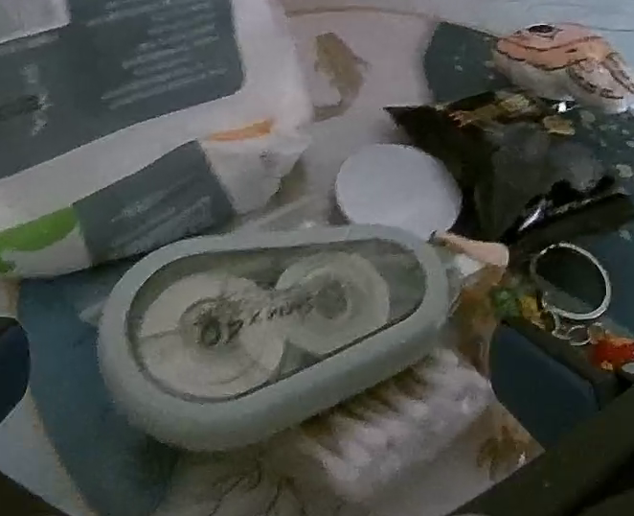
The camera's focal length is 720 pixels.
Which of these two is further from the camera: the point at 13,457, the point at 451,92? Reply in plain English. Between the point at 13,457 and the point at 451,92, the object deeper in the scene is the point at 451,92.
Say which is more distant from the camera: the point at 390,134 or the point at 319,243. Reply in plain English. Of the point at 390,134 and the point at 319,243, the one sitting further away is the point at 390,134.
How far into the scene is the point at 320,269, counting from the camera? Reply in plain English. Looking through the camera, the point at 320,269 is about 17.2 cm away.
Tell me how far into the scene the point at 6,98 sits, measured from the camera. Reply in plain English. The point at 6,98 has a depth from the camera of 17.3 cm.
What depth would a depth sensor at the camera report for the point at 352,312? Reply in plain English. In this image, the depth of the point at 352,312 is roughly 16.6 cm.
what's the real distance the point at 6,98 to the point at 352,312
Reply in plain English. The actual distance between the point at 6,98 and the point at 352,312 is close to 10.5 cm.
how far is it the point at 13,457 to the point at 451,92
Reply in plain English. Between the point at 13,457 and the point at 451,92, the distance is 19.8 cm.
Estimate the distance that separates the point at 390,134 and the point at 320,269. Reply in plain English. The actual distance between the point at 390,134 and the point at 320,269 is close to 9.3 cm.
